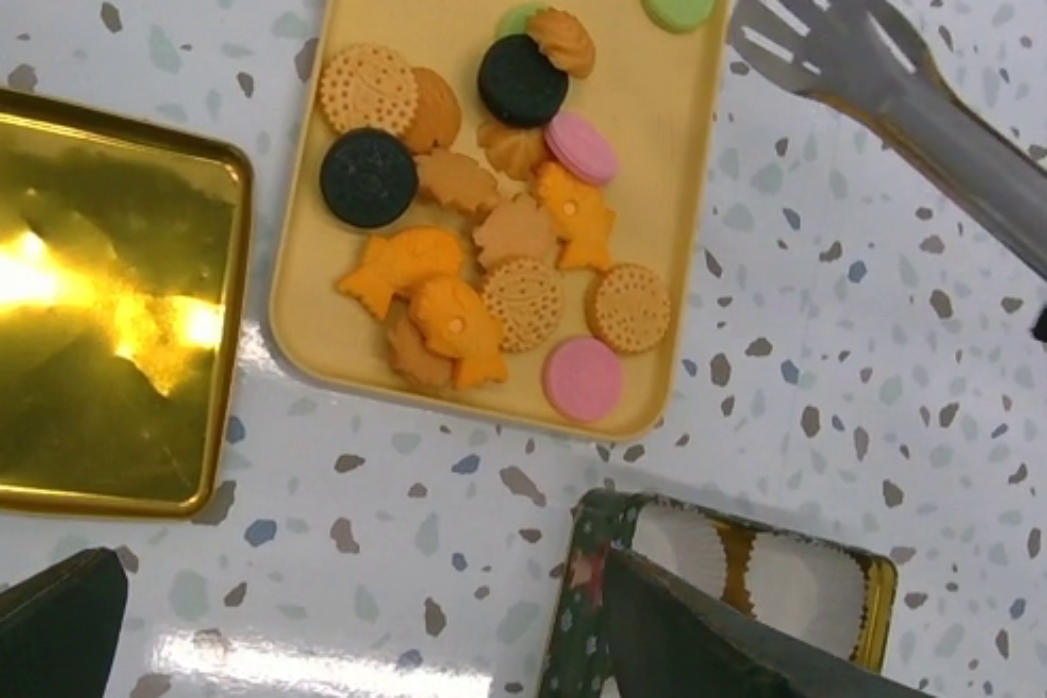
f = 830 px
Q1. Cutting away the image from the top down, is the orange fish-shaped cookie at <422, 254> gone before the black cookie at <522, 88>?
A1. no

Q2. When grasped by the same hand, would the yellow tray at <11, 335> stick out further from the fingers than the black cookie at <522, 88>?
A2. yes

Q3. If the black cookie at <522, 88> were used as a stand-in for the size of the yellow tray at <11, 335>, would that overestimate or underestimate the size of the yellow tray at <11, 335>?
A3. underestimate

